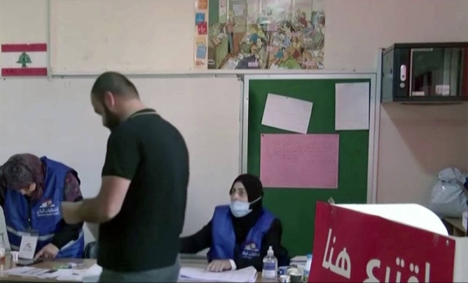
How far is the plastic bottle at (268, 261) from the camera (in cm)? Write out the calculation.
Endpoints: (271, 245), (269, 280)
Actual span ~ 17.8 cm
Apparent span = sqrt((271 - 269)**2 + (280 - 245)**2) = 35 px
Focal length ~ 470 px
Depth = focal length * actual span / apparent span = 470 * 17.8 / 35 = 239.0 cm
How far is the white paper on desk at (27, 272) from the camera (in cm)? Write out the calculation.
Endpoints: (4, 270), (57, 275)
Actual span ~ 27.0 cm
Apparent span = sqrt((57 - 4)**2 + (275 - 270)**2) = 53 px
Depth = focal length * actual span / apparent span = 470 * 27.0 / 53 = 239.4 cm
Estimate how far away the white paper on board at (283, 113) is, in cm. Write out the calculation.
Endpoints: (264, 108), (310, 119)
Actual span ~ 32.7 cm
Apparent span = sqrt((310 - 264)**2 + (119 - 108)**2) = 47 px
Depth = focal length * actual span / apparent span = 470 * 32.7 / 47 = 327.0 cm
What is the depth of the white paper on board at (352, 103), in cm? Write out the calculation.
Endpoints: (352, 82), (352, 130)
Actual span ~ 32.4 cm
Apparent span = 130 - 82 = 48 px
Depth = focal length * actual span / apparent span = 470 * 32.4 / 48 = 317.2 cm
